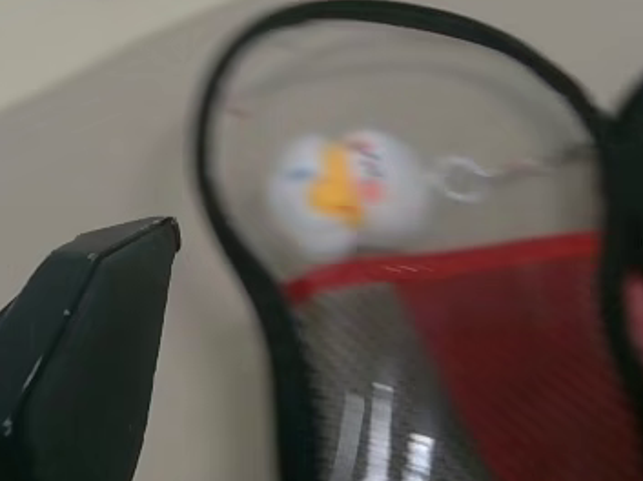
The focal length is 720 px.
- Tell me how far into the scene the surface at 292,399 sits, measured from the camera.
[a] 36.6 cm [b] 13.2 cm [c] 22.0 cm [d] 7.9 cm
- [c] 22.0 cm
- Depth estimate for the surface at 81,388, please.
[a] 7.0 cm [b] 3.2 cm [c] 1.5 cm
- [a] 7.0 cm
- Tell me: the surface at 50,460 or the surface at 343,239, which is nearer the camera?
[a] the surface at 50,460 [b] the surface at 343,239
- [a] the surface at 50,460
- Compute the depth of the surface at 405,283 in camera coordinates.
[a] 51.7 cm [b] 24.3 cm [c] 35.5 cm [d] 75.3 cm
- [b] 24.3 cm
- Kindly provide the distance between the surface at 81,388 and the surface at 50,460.
- 0.7 cm
- Is the surface at 86,294 less than 4.8 cm out from the lens?
[a] No [b] Yes
- [a] No
- Depth estimate for the surface at 117,392, please.
[a] 7.9 cm [b] 15.2 cm [c] 4.1 cm
- [a] 7.9 cm
- How far is the surface at 343,239 away from the surface at 292,399?
[a] 11.3 cm [b] 6.6 cm
- [b] 6.6 cm
